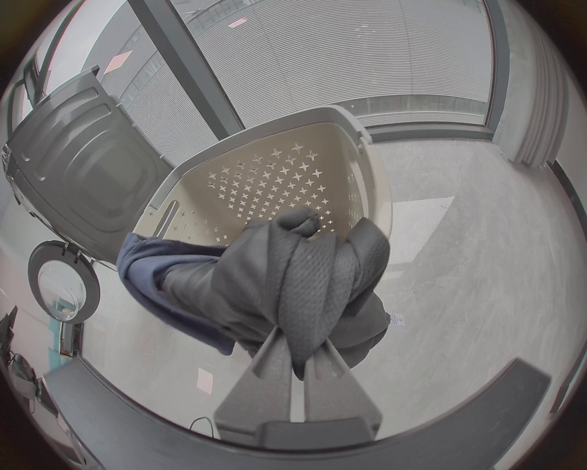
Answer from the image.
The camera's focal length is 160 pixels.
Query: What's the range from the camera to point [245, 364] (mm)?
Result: 345
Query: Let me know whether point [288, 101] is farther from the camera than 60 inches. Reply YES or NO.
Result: NO
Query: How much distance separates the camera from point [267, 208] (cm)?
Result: 38.5
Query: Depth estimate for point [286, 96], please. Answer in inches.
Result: 22.7
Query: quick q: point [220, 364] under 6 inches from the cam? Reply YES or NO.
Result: NO
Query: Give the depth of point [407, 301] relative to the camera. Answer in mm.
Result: 310
